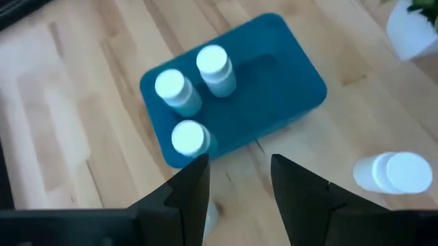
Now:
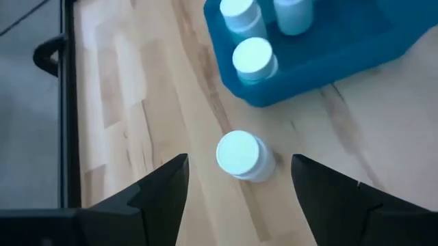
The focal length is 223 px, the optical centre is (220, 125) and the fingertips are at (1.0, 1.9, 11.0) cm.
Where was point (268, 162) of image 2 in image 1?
[212, 213]
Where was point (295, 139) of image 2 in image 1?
[231, 188]
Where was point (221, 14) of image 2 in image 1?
[156, 92]
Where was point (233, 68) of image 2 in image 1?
[172, 142]
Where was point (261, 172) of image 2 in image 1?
[208, 221]
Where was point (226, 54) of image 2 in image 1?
[165, 127]
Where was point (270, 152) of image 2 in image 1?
[213, 204]
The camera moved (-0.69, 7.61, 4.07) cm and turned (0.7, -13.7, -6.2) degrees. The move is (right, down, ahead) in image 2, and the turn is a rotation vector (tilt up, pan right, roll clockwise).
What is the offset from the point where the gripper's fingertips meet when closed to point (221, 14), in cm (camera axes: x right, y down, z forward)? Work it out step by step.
Match in image 1: (156, 92)
Lens distortion: small
Corrected for the turn = (156, 92) rotated by (-0.7, 13.7, 6.2) degrees = (215, 92)
Disparity in y = 92 - 14 = 78 px
Pixels from centre = 92 - 125 = -33 px
Depth = (focal length · move down - pixels from centre · move ahead) / disparity = (223 · 7.61 - (-33) · 4.07) / 78 = (1697.03 - (-134.31)) / 78 = 1831.34 / 78 = 23.5 cm
Right of the camera ≈ 0.1 cm
Down from the camera ≈ -11.9 cm
Offset = (right, down, depth) - fingertips = (0.1, -11.9, 23.5) - (1.0, 1.9, 11.0) = (-0.9, -13.8, 12.5) cm
Between the fingers? no
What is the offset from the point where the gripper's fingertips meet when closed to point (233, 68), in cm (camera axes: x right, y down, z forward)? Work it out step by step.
Match in image 1: (172, 142)
Lens distortion: small
Corrected for the turn = (172, 142) rotated by (-0.7, 13.7, 6.2) degrees = (224, 142)
Disparity in y = 142 - 68 = 74 px
Pixels from centre = 142 - 125 = 17 px
Depth = (focal length · move down - pixels from centre · move ahead) / disparity = (223 · 7.61 - 17 · 4.07) / 74 = (1697.03 - 69.19) / 74 = 1627.84 / 74 = 22.0 cm
Right of the camera = (x - centre x) · depth / focal length = (233 - 220) · 22.0 / 223 = 1.3 cm
Down from the camera = (y - centre y) · depth / focal length = (68 - 125) · 22.0 / 223 = -5.6 cm
Offset = (right, down, depth) - fingertips = (1.3, -5.6, 22.0) - (1.0, 1.9, 11.0) = (0.3, -7.5, 11.0) cm
Between the fingers? no
